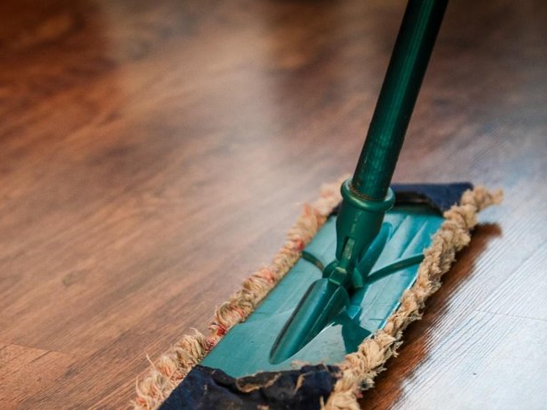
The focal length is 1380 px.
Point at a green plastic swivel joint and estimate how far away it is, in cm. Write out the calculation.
Pixel: (356, 234)
Edge pixels: (340, 285), (366, 198)
Apparent span = √((366 − 340)² + (285 − 198)²) = 91 px
True span ≈ 8.5 cm
Distance = focal length × true span / apparent span = 1380 × 8.5 / 91 = 128.9 cm
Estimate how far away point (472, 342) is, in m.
1.263
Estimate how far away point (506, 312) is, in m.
1.300
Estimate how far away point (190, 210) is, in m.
1.576
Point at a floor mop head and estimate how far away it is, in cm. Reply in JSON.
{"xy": [330, 365], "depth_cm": 119.5}
